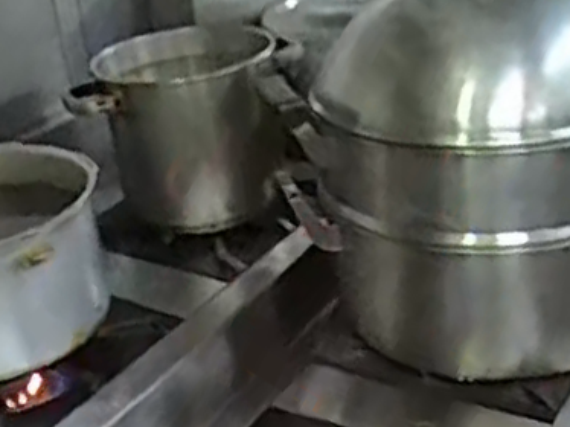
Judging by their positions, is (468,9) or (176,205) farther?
(176,205)

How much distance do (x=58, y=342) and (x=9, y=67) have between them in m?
0.581

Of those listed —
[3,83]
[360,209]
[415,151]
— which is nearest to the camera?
[415,151]

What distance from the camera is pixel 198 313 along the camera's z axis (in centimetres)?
119.2

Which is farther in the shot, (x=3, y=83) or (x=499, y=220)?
(x=3, y=83)

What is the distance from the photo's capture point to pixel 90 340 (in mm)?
1125

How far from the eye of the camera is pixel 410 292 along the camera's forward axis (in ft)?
3.566

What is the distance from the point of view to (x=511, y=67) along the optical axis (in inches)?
41.32

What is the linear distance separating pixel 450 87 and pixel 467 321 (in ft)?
0.875

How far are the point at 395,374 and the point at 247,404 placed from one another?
18.8 centimetres

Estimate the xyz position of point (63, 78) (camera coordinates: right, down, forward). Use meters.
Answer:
(-0.348, -0.212, 1.495)

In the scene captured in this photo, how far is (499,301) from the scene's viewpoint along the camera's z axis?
1.067 meters

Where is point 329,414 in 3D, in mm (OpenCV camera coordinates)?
(54, 242, 1151)

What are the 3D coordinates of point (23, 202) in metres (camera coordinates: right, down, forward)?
(-0.302, -0.013, 1.096)

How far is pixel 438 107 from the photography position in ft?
3.367

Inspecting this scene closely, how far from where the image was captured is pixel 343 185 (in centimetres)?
109.1

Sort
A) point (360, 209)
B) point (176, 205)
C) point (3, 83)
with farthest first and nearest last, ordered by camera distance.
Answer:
point (3, 83) → point (176, 205) → point (360, 209)

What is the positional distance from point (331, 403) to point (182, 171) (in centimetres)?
37.6

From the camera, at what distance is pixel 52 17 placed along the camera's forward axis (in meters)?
1.452

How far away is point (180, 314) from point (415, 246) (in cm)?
30.9

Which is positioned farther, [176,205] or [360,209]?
[176,205]

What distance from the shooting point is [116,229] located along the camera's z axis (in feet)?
4.732

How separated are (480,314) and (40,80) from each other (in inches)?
32.08
